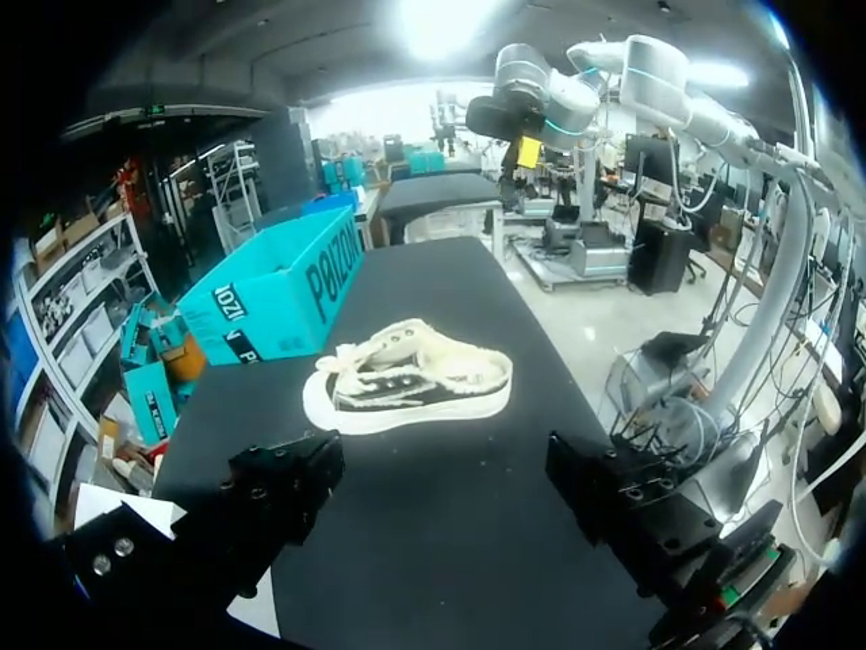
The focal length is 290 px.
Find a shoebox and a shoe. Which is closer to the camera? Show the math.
Shoebox: pixel (268, 304), depth ≈ 37.6 cm
Shoe: pixel (410, 375), depth ≈ 30.0 cm
Compare the depths: 30.0 < 37.6
Closer to the camera: shoe
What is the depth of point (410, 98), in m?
2.91
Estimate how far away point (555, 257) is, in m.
2.18
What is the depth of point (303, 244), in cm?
70.4
